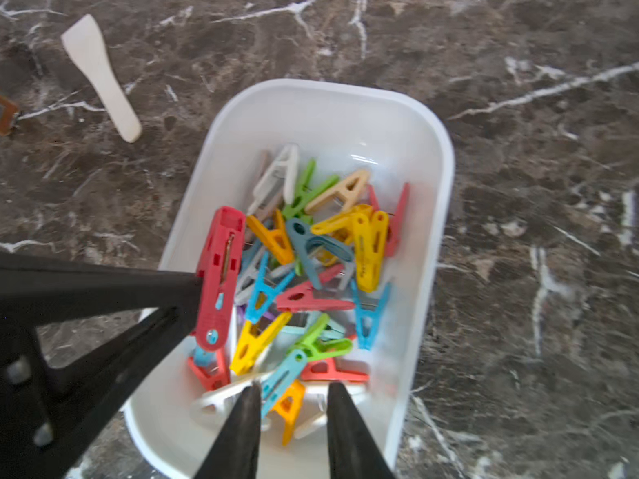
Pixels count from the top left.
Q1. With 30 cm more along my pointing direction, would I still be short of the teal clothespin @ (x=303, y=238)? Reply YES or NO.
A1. NO

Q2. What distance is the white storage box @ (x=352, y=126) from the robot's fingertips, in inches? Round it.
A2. 7

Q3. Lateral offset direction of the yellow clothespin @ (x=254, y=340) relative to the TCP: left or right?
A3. left

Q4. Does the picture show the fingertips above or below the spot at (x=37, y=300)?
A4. below

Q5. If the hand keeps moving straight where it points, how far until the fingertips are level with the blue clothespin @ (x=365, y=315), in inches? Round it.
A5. 4

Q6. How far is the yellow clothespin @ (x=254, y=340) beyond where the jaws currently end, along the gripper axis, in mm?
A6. 85

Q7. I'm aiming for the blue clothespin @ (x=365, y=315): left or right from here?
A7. right

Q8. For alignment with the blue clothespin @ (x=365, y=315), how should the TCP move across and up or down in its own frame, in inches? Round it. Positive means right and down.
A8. (2, 2)

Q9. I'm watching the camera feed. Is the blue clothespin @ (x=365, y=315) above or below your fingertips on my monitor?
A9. above

